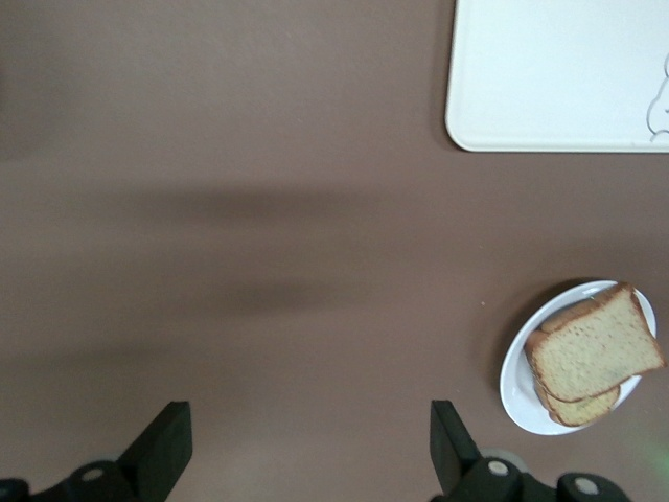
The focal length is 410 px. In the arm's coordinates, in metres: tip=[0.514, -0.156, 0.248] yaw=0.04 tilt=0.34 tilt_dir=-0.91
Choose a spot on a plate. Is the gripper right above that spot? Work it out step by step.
Plate: at (521, 403)
Spot straight below the gripper: (273, 230)
Offset right in the image ~ 0.293 m
Offset up in the image ~ -0.249 m
Image right, in the arm's axes = (cos(yaw), sin(yaw)) = (cos(0.04), sin(0.04)) = (0.999, 0.040)
Image up, in the arm's axes = (-sin(yaw), cos(yaw)) = (-0.040, 0.999)
Move = offset right * image right + offset up * image up = 0.293 * (0.999, 0.040) + (-0.249) * (-0.040, 0.999) = (0.303, -0.237) m
New position = tip + move = (0.514, -0.156) + (0.303, -0.237) = (0.817, -0.393) m
Length of the move = sqrt(0.303**2 + (-0.237)**2) = 0.385 m
Lined up (within 0.02 m)? 0.385 >= 0.02, so no
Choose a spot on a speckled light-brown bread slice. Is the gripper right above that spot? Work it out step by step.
Speckled light-brown bread slice: at (602, 345)
Spot straight below the gripper: (273, 230)
Offset right in the image ~ 0.364 m
Offset up in the image ~ -0.155 m
Image right, in the arm's axes = (cos(yaw), sin(yaw)) = (cos(0.04), sin(0.04)) = (0.999, 0.040)
Image up, in the arm's axes = (-sin(yaw), cos(yaw)) = (-0.040, 0.999)
Move = offset right * image right + offset up * image up = 0.364 * (0.999, 0.040) + (-0.155) * (-0.040, 0.999) = (0.370, -0.140) m
New position = tip + move = (0.514, -0.156) + (0.370, -0.140) = (0.884, -0.296) m
Length of the move = sqrt(0.370**2 + (-0.140)**2) = 0.396 m
Lined up (within 0.02 m)? 0.396 >= 0.02, so no
